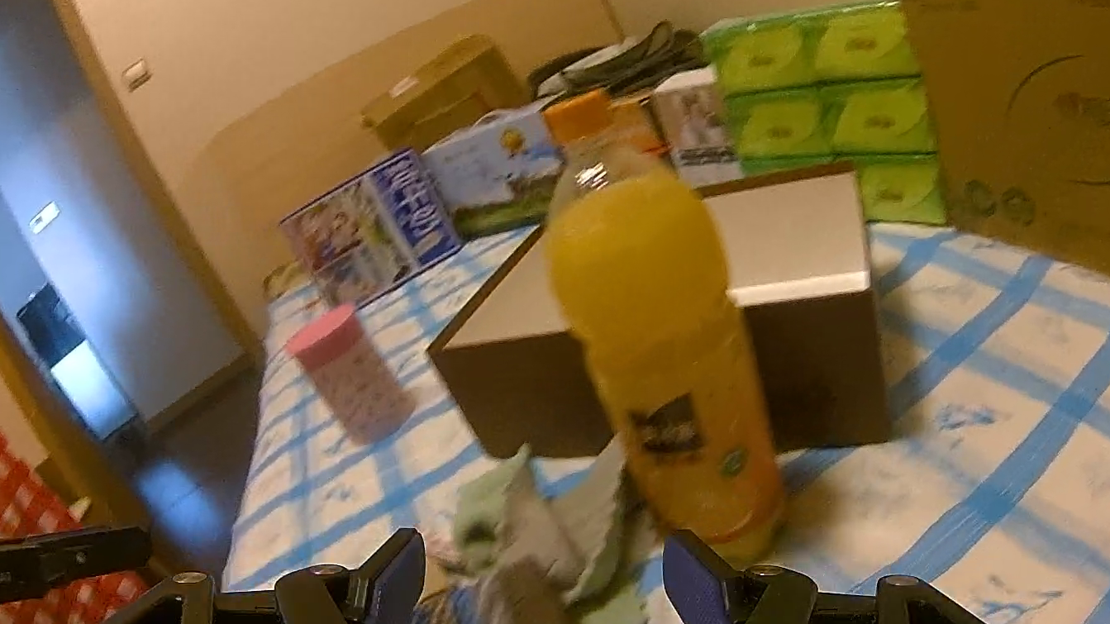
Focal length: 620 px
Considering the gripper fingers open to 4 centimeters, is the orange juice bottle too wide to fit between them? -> Yes
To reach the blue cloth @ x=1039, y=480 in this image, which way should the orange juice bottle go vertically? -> down
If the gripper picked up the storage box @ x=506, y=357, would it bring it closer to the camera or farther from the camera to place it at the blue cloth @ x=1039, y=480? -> closer
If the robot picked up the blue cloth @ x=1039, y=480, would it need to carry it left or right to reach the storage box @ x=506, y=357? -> left
